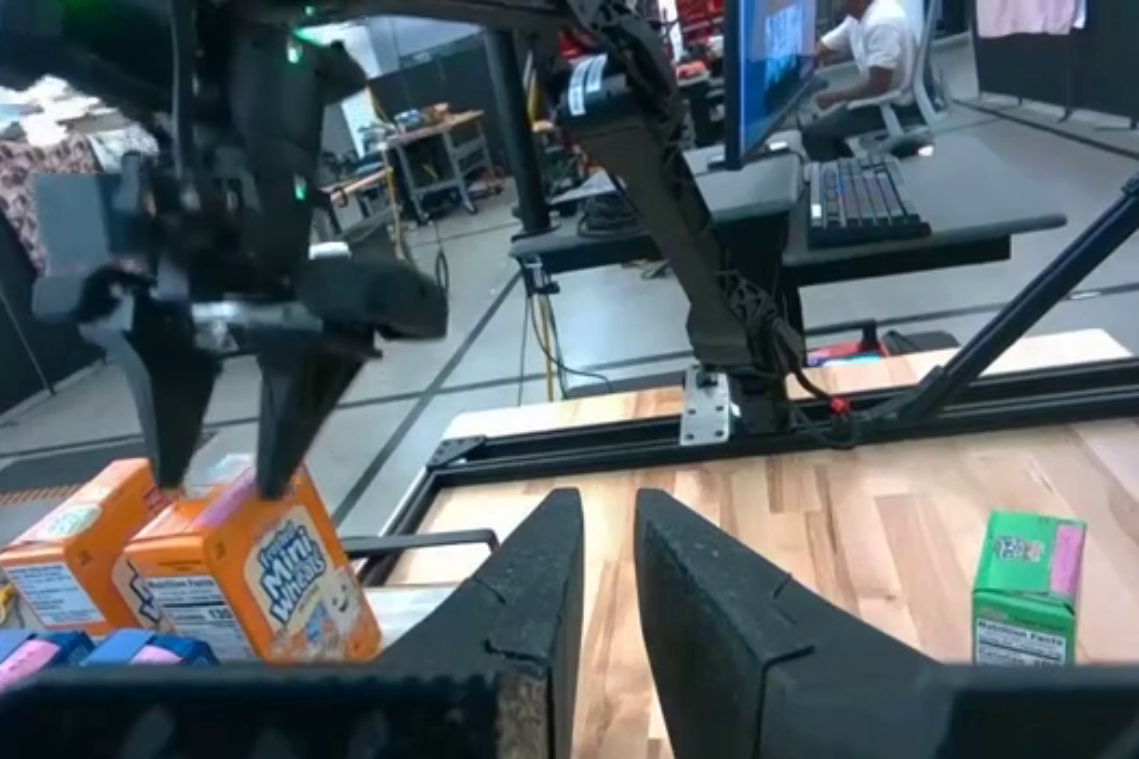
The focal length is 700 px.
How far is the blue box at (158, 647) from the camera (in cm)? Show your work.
Physical size ≈ 3.4 cm
Endpoints: (98, 647), (208, 647)
Apparent size = 208 − 98 = 110 px
Distance from the camera = focal length × physical size ÷ apparent size = 700 × 3.4 ÷ 110 = 21.6 cm
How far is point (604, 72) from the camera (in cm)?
48.4
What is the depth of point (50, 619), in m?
0.319
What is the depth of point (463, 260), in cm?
519.2
